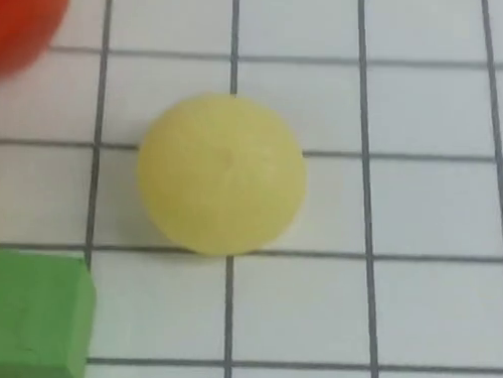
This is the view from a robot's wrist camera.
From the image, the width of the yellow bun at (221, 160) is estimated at 2.1 inches.
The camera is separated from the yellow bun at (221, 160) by 11.3 inches.
